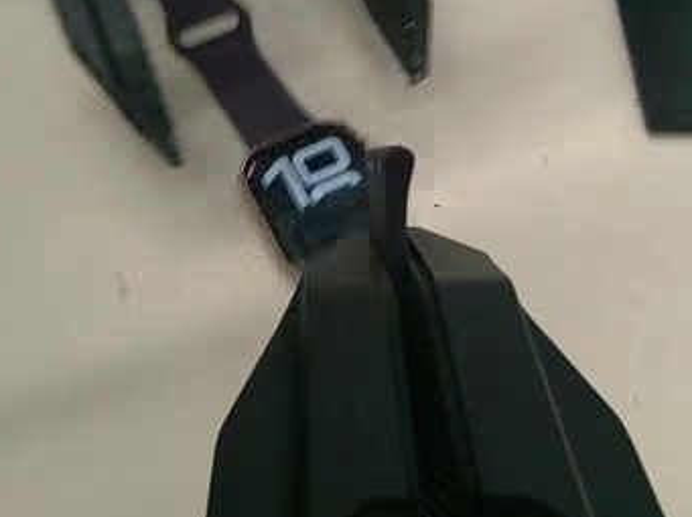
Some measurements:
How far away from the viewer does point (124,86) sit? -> 19.6 centimetres
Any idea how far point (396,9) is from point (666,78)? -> 8.6 centimetres
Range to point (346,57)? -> 23.9 centimetres
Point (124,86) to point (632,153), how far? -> 14.3 centimetres
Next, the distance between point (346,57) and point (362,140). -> 3.9 centimetres
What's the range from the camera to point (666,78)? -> 23.9 centimetres
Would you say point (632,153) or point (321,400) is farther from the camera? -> point (632,153)
